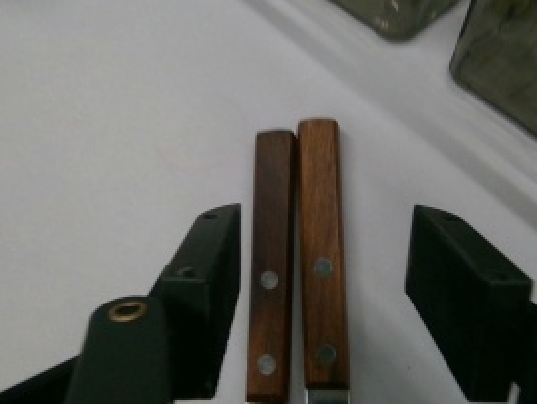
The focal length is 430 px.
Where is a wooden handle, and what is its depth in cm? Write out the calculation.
Position in the image: (271, 261)
Endpoints: (267, 401), (277, 133)
Size in the image = √((277 − 267)² + (401 − 133)²) = 268 px
Real size ≈ 9.2 cm
Distance from the camera = focal length × real size / size in the image = 430 × 9.2 / 268 = 14.8 cm
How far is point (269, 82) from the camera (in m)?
0.191
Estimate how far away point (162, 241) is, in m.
0.161
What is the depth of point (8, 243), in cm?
16.8
